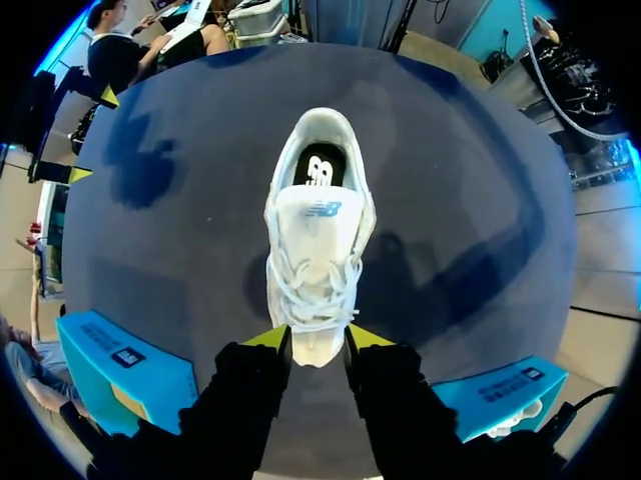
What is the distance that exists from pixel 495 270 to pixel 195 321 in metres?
0.507

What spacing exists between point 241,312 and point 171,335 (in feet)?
0.515

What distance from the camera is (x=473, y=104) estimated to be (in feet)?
0.931

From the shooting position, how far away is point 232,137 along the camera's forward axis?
0.287 m

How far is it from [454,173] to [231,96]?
40.7 cm

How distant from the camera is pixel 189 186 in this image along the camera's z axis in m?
0.285

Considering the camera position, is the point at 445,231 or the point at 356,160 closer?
the point at 356,160

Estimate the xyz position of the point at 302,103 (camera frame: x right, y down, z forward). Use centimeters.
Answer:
(-2.6, -22.8, 28.7)

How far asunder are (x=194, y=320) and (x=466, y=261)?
0.437 m

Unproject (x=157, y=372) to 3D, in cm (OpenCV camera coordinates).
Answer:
(-30.8, 24.5, 25.9)

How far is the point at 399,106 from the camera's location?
0.934 ft

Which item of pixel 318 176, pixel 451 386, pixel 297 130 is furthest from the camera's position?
pixel 451 386

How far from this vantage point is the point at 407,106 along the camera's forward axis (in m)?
0.284

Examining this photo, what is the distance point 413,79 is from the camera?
286mm

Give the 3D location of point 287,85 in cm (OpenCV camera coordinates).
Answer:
(-5.3, -27.6, 28.9)

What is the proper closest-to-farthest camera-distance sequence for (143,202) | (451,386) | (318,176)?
(318,176) → (451,386) → (143,202)

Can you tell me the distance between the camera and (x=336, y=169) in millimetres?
228

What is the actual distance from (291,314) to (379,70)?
16.96 inches

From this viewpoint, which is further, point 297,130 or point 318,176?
point 318,176

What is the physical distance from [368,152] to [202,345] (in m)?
0.393

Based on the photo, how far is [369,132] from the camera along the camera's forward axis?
283mm

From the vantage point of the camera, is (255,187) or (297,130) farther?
(255,187)

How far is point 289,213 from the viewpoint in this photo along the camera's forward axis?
16.9 centimetres
